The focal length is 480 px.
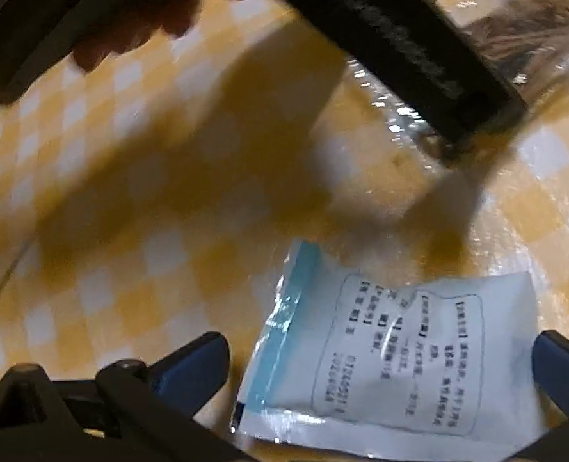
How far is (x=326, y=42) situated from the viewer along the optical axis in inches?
8.55

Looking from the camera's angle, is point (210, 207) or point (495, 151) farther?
point (210, 207)

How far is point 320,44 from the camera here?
218 mm

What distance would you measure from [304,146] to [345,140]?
0.018 m

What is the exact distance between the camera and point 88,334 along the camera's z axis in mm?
202

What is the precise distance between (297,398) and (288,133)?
11.1 centimetres

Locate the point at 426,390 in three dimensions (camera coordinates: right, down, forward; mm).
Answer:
(43, 50, 138)

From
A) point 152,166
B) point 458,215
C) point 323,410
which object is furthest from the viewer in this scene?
point 152,166

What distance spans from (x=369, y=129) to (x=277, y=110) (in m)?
0.044

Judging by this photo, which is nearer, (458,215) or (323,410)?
(323,410)

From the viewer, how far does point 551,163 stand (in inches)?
6.44

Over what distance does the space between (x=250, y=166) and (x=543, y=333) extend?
136mm

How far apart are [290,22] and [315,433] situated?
19.2 centimetres

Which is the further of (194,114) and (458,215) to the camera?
(194,114)

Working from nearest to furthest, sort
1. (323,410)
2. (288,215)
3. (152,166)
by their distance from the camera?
(323,410) < (288,215) < (152,166)

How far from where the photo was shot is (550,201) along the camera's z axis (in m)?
0.159

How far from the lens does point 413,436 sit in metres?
0.135

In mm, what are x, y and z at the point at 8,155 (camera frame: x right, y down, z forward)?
(-183, -46, 271)

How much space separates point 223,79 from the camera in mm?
229

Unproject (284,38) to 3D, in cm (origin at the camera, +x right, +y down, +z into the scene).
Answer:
(-0.3, -9.6, 22.7)

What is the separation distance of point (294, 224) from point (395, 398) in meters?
0.079

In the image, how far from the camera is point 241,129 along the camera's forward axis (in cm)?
21.3

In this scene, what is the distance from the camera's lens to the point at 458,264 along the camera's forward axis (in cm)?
16.2
